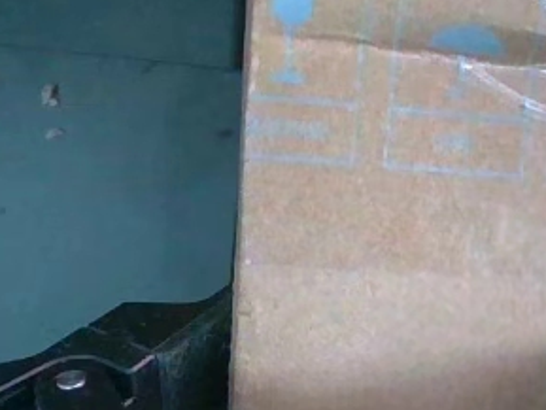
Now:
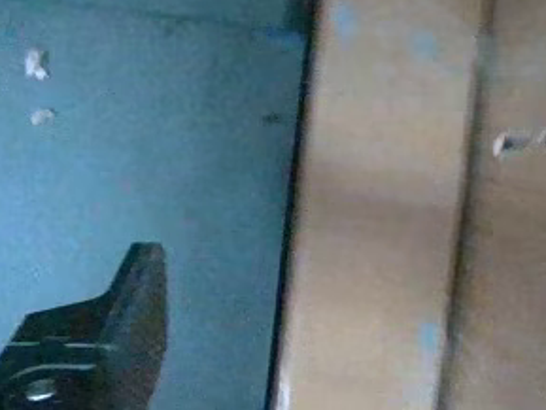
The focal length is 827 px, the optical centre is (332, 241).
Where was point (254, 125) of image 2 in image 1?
[210, 139]
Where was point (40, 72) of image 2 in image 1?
[53, 101]
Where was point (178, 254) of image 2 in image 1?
[157, 235]
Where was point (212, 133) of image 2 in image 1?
[179, 145]
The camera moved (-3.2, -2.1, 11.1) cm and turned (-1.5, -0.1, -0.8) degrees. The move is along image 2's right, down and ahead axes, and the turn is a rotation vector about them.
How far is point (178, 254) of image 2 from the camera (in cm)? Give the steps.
In image 1: (157, 235)
Lens distortion: small
With the camera's turn undone = (157, 235) rotated by (1.5, 0.1, 0.8) degrees = (159, 211)
Disparity in y = 211 - 254 = -43 px
Pixels from centre = 211 - 241 = -30 px
Depth = (focal length · move down - pixels from centre · move ahead) / disparity = (827 · (-2.1) - (-30) · 11.1) / (-43) = (-1736.7 - (-333)) / (-43) = -1403.7 / (-43) = 32.6 cm
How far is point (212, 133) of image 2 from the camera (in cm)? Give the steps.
In image 1: (179, 145)
Lens distortion: small
With the camera's turn undone = (179, 145) rotated by (1.5, 0.1, 0.8) degrees = (181, 121)
Disparity in x = 181 - 212 = -31 px
Pixels from centre = 181 - 332 = -151 px
Depth = (focal length · move right - pixels from centre · move ahead) / disparity = (827 · (-3.2) - (-151) · 11.1) / (-31) = (-2646.4 - (-1676.1)) / (-31) = -970.3 / (-31) = 31.3 cm
